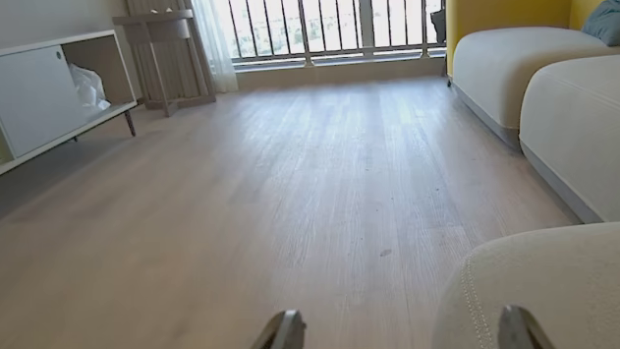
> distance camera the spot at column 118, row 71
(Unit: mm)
2591 millimetres
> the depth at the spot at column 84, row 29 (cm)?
286.3 centimetres
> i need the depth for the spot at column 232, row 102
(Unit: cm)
328.6 centimetres
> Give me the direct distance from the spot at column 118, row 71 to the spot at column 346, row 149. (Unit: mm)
1263 millimetres
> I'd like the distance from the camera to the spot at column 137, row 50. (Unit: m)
3.186 metres
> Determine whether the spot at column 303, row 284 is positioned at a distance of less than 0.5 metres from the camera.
no
